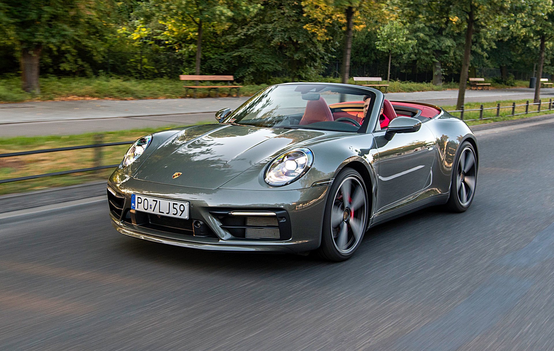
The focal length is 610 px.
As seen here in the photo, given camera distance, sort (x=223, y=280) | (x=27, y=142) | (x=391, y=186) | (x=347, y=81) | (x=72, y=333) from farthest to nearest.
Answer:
(x=347, y=81), (x=27, y=142), (x=391, y=186), (x=223, y=280), (x=72, y=333)

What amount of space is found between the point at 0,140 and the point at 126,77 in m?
16.5

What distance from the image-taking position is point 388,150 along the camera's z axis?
5.05 meters

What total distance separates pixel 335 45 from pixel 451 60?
628 inches

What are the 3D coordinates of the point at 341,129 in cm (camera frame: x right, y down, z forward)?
(54, -38, 505)

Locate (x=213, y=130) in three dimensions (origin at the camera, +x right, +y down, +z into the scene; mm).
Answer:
(-530, -373, 5109)

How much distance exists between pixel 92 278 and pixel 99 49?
72.8ft

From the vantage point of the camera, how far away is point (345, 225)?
4574mm

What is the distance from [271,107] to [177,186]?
5.48ft

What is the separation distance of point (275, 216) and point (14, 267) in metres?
1.84

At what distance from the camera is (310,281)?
4109 millimetres

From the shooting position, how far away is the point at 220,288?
3.88 meters

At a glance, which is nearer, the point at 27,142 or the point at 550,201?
the point at 550,201

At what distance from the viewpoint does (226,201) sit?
13.1 ft

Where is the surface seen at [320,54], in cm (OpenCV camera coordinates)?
(233, -651, 3275)

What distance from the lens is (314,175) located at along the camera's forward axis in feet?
13.9

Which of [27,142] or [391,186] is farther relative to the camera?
[27,142]

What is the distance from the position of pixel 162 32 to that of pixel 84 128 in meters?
18.4

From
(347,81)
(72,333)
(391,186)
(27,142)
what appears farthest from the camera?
(347,81)

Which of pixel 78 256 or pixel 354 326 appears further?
pixel 78 256

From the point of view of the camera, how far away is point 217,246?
159 inches

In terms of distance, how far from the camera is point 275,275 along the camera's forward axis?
420 cm

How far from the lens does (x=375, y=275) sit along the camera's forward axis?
169 inches
